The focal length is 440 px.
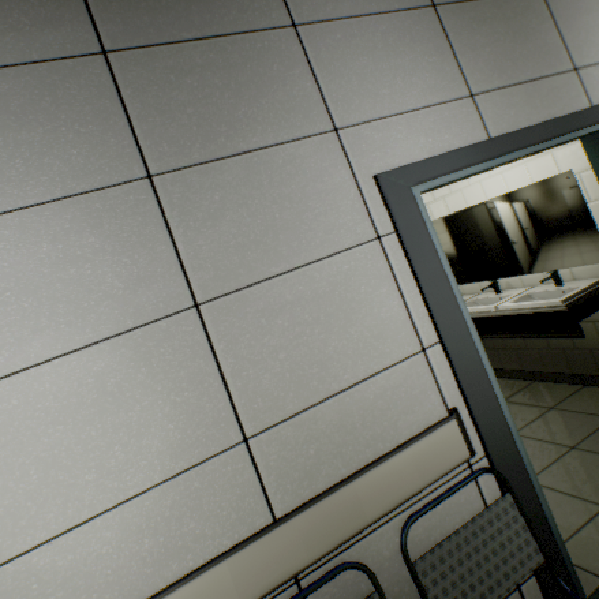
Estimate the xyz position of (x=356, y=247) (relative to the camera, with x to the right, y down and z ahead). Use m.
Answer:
(0.22, -0.22, 1.79)

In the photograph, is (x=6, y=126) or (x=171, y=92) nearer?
(x=6, y=126)

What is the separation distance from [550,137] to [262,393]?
1960 mm

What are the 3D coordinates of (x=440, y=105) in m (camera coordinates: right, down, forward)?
(0.65, -0.92, 2.06)

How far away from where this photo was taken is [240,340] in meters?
1.56

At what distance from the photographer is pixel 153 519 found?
139cm

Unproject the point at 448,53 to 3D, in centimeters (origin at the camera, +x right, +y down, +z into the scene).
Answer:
(72, -120, 212)

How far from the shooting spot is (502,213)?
174 inches

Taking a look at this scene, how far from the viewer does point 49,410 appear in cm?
128

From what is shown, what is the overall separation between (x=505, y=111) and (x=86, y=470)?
2.40 metres

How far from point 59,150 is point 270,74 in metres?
0.89

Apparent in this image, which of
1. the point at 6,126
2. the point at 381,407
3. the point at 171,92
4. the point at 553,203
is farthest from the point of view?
the point at 553,203

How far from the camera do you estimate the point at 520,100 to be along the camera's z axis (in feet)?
7.51

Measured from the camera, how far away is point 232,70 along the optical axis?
163cm

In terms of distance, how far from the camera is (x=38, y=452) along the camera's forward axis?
1.26 meters

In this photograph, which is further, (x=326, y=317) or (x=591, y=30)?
(x=591, y=30)

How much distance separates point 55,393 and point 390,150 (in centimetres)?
161

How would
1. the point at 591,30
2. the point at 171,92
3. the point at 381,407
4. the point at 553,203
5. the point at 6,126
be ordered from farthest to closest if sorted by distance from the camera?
the point at 553,203, the point at 591,30, the point at 381,407, the point at 171,92, the point at 6,126

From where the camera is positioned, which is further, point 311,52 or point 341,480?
point 311,52

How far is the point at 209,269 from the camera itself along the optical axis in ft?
5.02

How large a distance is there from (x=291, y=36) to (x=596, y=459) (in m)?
3.39

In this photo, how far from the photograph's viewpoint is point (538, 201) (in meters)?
4.09

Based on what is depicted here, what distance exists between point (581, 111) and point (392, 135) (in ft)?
4.06
